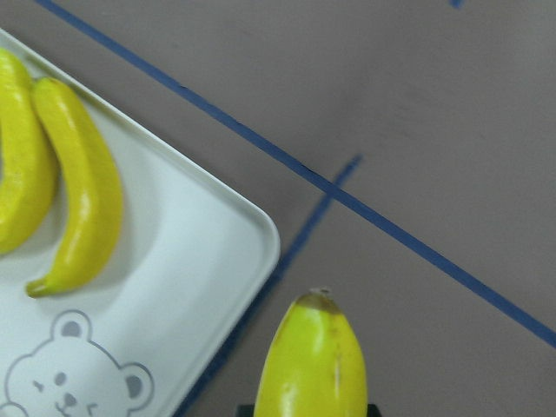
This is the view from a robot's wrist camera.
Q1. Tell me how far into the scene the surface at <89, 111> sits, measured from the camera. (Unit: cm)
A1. 35.0

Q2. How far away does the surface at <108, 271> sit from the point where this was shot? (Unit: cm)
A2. 32.0

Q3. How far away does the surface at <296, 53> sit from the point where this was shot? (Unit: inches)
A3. 14.4

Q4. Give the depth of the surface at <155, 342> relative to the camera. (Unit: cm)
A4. 30.7

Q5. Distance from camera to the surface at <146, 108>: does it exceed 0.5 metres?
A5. nope

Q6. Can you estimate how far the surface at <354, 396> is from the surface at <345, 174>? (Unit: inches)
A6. 8.5

